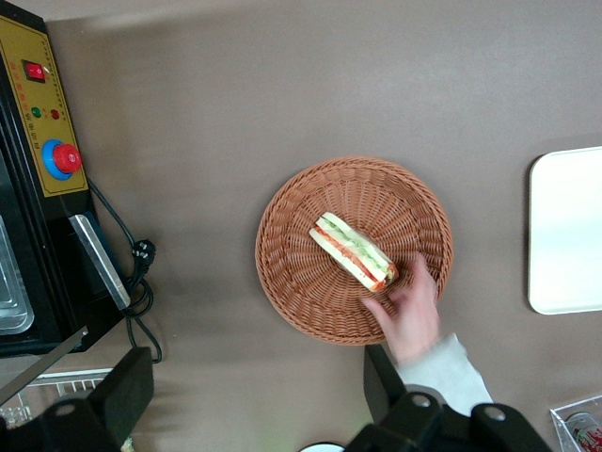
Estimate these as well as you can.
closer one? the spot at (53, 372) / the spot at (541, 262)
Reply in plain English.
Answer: Pretty sure it's the spot at (541, 262).
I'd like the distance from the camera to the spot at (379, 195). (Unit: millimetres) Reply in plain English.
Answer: It's about 567 millimetres away.
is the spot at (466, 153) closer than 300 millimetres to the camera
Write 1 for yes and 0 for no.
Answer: 0
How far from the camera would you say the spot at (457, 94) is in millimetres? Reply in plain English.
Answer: Roughly 540 millimetres.
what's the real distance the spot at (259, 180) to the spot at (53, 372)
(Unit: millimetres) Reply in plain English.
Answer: Straight line: 538 millimetres.
